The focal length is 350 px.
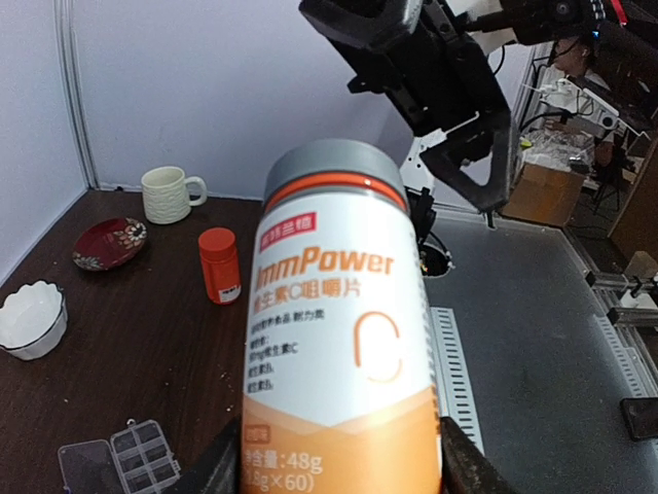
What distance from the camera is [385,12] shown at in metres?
0.10

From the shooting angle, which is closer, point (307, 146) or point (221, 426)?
point (307, 146)

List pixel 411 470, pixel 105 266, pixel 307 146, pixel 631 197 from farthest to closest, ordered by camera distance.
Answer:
1. pixel 631 197
2. pixel 105 266
3. pixel 307 146
4. pixel 411 470

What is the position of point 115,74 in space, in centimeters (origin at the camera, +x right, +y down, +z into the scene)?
(-50.3, -41.3, 59.7)

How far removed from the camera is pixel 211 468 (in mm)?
67

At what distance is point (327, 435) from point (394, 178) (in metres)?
0.08

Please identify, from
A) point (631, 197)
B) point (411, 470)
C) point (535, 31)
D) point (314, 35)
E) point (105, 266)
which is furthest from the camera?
point (631, 197)

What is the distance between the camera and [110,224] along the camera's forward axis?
1.933 ft

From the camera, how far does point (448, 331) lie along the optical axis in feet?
1.67

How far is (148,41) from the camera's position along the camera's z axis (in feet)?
1.83

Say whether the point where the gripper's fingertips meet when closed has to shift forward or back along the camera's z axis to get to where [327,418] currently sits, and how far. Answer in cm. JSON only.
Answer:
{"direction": "back", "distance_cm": 2.9}

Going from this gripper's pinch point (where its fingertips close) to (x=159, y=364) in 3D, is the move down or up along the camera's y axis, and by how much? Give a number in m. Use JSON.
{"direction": "down", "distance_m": 0.090}

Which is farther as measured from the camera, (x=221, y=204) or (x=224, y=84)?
(x=221, y=204)

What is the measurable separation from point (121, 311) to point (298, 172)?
1.628ft

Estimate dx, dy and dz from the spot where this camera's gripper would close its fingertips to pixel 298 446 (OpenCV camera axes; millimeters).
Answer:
(-9, -16, -31)

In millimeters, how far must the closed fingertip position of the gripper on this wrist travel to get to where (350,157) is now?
83

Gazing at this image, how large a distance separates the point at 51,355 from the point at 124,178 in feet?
1.76

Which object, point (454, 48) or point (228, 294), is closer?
point (454, 48)

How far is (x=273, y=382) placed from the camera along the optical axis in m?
0.07

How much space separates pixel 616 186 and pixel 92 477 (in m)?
4.49

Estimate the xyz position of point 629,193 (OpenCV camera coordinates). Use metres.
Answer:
(2.470, -0.541, 2.187)

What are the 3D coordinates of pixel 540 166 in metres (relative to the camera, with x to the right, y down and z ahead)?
(0.473, -0.214, 0.698)

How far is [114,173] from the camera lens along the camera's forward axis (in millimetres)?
752

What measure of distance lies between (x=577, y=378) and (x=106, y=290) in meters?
0.79

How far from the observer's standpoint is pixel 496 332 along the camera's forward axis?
20.21 inches

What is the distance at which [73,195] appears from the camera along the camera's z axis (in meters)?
0.69

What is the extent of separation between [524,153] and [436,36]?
0.65 metres
